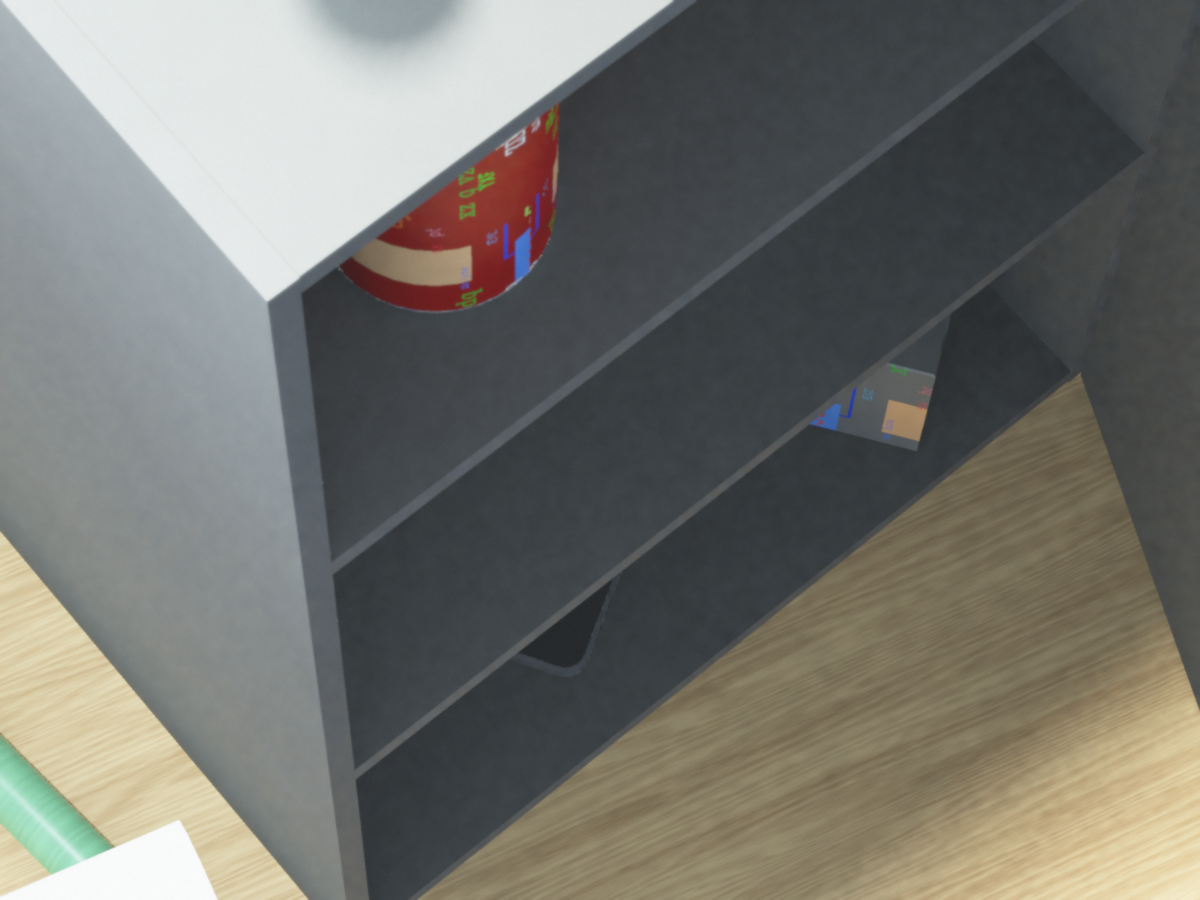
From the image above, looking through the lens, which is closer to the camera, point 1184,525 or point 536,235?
point 536,235

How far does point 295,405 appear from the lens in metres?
1.067

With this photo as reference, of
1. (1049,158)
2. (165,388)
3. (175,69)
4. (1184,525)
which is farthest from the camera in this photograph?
(1184,525)

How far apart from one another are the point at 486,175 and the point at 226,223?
147 millimetres

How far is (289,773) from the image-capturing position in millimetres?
1427

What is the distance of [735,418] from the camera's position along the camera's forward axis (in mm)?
1432

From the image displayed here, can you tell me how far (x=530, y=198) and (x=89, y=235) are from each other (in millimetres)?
134

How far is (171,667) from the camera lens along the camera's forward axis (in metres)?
1.495

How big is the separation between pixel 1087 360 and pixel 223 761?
1.303 feet

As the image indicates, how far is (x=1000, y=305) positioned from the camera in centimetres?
167.5

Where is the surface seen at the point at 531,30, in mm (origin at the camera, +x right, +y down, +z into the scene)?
(-18, -108, 1029)

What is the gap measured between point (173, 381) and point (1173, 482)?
54.2 cm

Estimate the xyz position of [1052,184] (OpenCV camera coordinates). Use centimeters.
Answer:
(16.6, -9.7, 147.0)

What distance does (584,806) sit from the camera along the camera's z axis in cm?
160.0

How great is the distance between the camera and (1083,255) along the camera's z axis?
1.580 m

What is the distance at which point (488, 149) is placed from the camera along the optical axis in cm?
102.4

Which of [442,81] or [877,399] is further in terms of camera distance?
[877,399]

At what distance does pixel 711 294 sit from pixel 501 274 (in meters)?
0.254

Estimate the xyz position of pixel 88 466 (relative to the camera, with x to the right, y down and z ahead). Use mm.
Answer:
(-174, 6, 1365)

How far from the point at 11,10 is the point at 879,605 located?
2.251 feet

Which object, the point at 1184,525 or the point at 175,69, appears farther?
the point at 1184,525

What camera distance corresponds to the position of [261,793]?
150.9 cm

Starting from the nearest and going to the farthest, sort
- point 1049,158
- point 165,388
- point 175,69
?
point 175,69 → point 165,388 → point 1049,158
